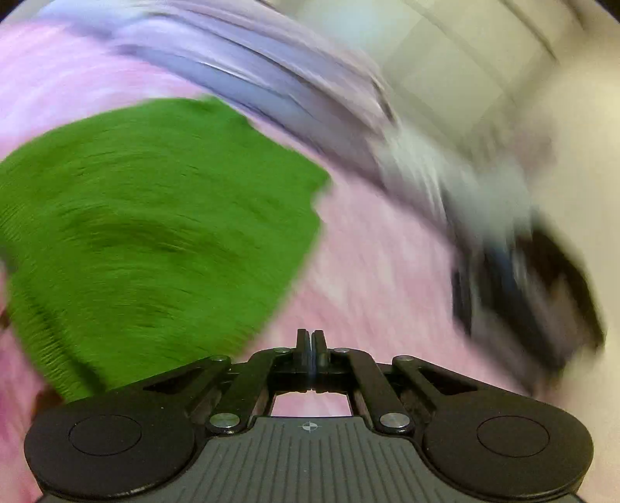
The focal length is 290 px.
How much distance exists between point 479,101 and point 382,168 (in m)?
1.861

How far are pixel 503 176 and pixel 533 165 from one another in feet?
3.082

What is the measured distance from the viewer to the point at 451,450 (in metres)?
0.042

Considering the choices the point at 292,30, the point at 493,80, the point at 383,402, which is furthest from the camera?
the point at 493,80

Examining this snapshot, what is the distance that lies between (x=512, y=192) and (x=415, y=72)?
1.593 meters

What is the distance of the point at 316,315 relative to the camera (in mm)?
296

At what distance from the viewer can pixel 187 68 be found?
580 mm

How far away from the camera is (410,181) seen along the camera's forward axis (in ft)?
2.273

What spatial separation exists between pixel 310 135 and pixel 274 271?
0.483 meters

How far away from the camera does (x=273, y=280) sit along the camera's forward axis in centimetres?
29.3

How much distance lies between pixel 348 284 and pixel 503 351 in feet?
1.304

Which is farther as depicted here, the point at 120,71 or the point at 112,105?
the point at 120,71

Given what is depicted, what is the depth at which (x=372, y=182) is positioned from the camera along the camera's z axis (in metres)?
0.709

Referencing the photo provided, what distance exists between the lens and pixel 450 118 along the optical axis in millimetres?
1831

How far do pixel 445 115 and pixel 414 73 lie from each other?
0.409 meters

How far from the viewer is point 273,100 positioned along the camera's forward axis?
2.025 feet

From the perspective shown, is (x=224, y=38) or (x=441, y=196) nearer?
(x=224, y=38)

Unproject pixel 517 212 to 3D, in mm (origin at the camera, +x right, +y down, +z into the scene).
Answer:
(601, -136, 622)

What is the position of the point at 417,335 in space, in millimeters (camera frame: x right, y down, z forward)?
(164, 106, 372)

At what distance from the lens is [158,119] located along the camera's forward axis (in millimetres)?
374

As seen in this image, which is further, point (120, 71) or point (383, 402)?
point (120, 71)

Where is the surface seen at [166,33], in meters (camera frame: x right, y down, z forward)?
(-0.363, -0.616, 0.519)

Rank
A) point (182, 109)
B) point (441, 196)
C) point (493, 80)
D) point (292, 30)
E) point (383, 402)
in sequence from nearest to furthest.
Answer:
point (383, 402), point (182, 109), point (292, 30), point (441, 196), point (493, 80)
